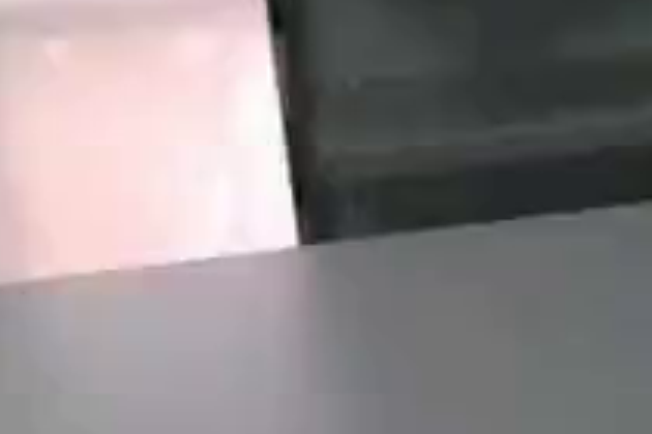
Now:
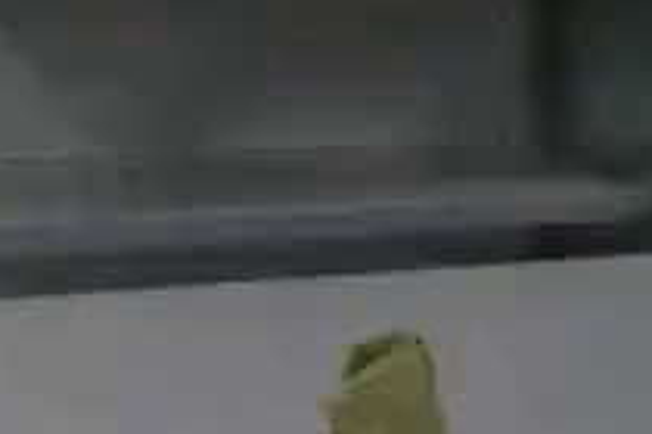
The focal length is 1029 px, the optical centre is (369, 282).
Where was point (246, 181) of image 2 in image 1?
[597, 88]
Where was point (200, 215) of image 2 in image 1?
[567, 126]
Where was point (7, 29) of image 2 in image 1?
out of view
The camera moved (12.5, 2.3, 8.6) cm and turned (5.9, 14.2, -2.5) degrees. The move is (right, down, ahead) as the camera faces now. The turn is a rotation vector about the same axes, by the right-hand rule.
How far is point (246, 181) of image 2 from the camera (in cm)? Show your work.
Same point in image 1: (597, 88)
Lens distortion: small
With the camera's turn undone = (597, 88) rotated by (-5.9, -14.2, 2.5) degrees = (343, 204)
Shift in x = 343 - 246 = 97 px
Pixels from centre = 343 - 369 = -26 px
Depth = (focal length · move right - pixels from centre · move ahead) / shift = (1029 · 12.5 - (-26) · 8.6) / 97 = (12862.5 - (-223.6)) / 97 = 13086.1 / 97 = 134.9 cm
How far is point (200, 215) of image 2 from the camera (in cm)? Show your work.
Same point in image 1: (567, 126)
Lens distortion: small
With the camera's turn undone = (567, 126) rotated by (-5.9, -14.2, 2.5) degrees = (313, 238)
Shift in x = 313 - 200 = 113 px
Pixels from centre = 313 - 369 = -56 px
Depth = (focal length · move right - pixels from centre · move ahead) / shift = (1029 · 12.5 - (-56) · 8.6) / 113 = (12862.5 - (-481.6)) / 113 = 13344.1 / 113 = 118.1 cm
